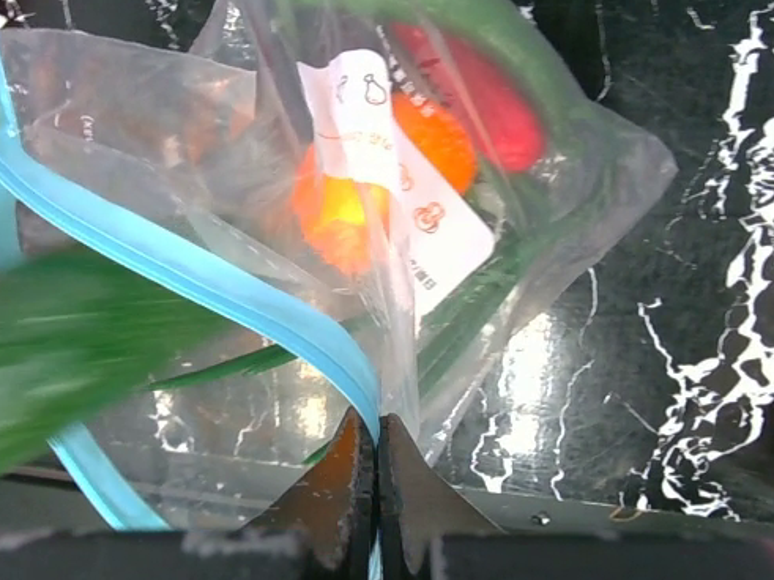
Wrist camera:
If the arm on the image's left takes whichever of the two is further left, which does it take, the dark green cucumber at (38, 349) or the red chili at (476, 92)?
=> the dark green cucumber
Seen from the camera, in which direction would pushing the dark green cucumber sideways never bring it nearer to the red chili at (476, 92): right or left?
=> left
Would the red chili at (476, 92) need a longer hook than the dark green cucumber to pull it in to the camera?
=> yes
